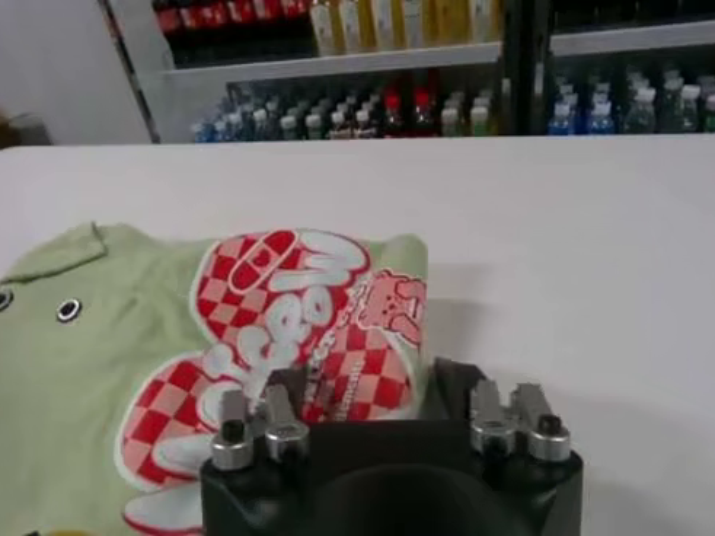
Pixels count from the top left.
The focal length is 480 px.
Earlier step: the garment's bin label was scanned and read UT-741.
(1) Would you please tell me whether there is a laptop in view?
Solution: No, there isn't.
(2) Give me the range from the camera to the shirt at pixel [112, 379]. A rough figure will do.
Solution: approx. 0.25 m
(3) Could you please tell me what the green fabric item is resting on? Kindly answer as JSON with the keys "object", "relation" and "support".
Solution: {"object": "green fabric item", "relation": "on", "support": "white surface"}
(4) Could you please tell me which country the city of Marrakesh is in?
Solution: Marrakesh is in Morocco.
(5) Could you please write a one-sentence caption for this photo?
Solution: A black gripper reaches over a piece of printed clothing, with shelves of bottled drinks in the background.
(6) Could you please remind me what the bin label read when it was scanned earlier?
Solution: It read UT-741.
